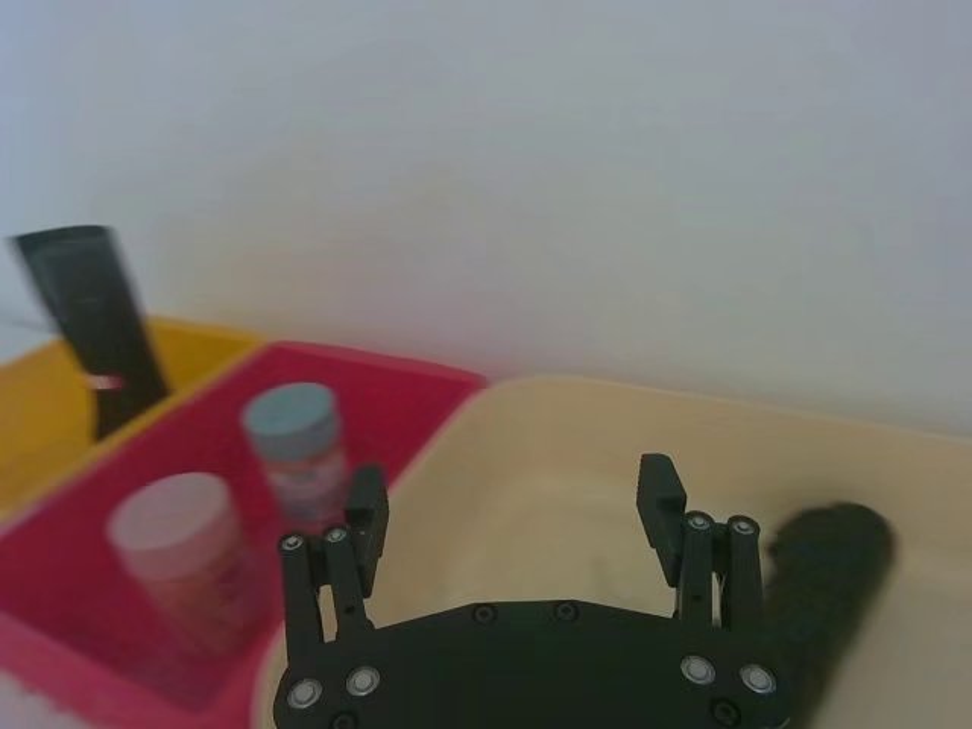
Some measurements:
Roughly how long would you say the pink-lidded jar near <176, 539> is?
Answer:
9.1 centimetres.
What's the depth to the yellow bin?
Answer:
45.7 centimetres.
